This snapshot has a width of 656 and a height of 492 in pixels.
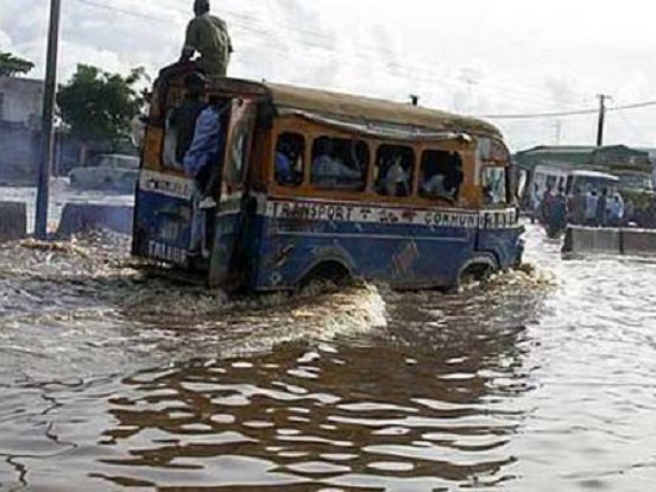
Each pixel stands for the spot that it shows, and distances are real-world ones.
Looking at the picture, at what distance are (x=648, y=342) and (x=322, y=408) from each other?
239 inches

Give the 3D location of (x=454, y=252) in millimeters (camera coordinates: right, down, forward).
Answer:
(1647, 85, 15458)

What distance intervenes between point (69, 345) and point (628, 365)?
511 cm

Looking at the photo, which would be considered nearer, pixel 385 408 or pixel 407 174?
pixel 385 408

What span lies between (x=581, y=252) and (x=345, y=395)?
845 inches

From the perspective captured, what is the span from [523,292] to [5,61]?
49230 millimetres

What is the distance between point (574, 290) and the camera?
60.6ft

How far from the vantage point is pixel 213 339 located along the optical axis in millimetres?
10189

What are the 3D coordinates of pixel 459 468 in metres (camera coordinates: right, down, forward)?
(0.72, 1.23, 6.55)

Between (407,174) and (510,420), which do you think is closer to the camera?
(510,420)

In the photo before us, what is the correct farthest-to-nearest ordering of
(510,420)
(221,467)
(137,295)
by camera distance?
1. (137,295)
2. (510,420)
3. (221,467)

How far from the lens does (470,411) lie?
26.9ft

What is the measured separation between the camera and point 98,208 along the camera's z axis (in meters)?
20.2

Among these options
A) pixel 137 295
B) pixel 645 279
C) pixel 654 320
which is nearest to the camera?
pixel 137 295

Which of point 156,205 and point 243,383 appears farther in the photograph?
point 156,205

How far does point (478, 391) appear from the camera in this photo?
9.01 metres

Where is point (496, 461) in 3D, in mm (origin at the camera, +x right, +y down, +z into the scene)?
(959, 1230, 6778)

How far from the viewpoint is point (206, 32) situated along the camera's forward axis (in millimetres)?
12918

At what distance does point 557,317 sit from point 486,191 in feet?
7.58

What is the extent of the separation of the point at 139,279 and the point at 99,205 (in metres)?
7.04

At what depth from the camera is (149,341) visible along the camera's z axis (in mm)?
9806

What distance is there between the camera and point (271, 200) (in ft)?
41.0

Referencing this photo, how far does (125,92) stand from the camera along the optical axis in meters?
49.7
